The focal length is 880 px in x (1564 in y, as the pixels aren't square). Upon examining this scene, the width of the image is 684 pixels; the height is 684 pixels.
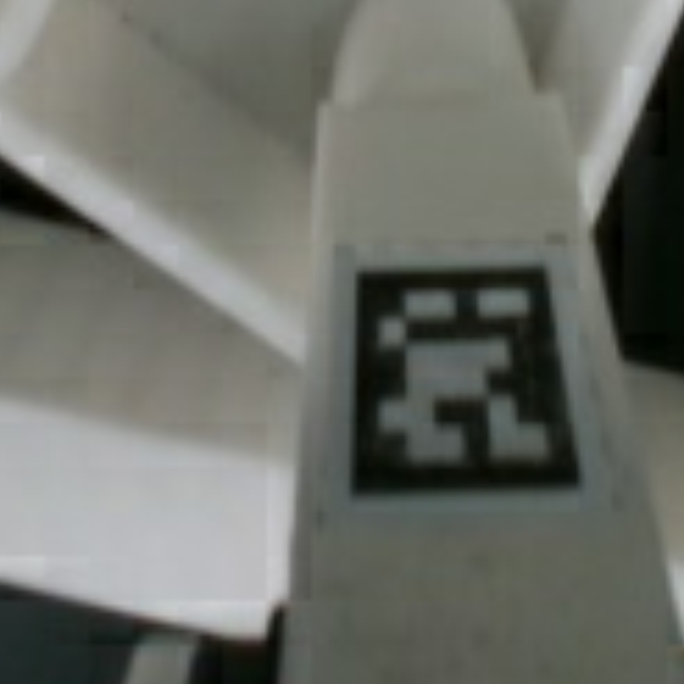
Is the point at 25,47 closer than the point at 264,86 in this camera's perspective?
Yes

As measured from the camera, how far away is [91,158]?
128 mm

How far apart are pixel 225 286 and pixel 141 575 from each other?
1.28 inches

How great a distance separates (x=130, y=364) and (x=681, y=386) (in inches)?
3.62

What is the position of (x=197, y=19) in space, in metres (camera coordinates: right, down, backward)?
(-0.023, -0.029, -0.143)

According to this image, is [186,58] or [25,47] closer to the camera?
[25,47]

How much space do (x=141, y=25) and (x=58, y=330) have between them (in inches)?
1.21

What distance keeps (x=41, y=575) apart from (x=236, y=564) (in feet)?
0.10

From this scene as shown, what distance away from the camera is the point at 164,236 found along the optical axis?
12.8 centimetres

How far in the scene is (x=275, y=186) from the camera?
0.461 feet

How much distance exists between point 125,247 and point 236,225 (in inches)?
1.29

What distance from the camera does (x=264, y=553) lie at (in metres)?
0.14

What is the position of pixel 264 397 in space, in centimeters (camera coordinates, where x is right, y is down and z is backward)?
(-1.2, 0.5, -13.8)

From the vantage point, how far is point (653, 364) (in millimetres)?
151

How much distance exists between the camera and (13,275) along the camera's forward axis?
0.499 ft

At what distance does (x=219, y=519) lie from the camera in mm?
139

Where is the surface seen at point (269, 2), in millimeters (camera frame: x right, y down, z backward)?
(-12, -31, -140)

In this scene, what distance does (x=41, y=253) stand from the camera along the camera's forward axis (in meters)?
0.16

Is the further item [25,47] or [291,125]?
[291,125]

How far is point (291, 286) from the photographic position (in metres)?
0.13
